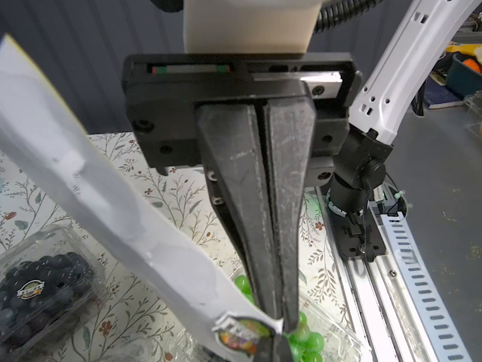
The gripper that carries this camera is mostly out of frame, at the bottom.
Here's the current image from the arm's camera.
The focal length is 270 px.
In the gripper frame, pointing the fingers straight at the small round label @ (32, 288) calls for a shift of 272 mm left and 140 mm down.
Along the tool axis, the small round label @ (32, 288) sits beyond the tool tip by 170 mm.
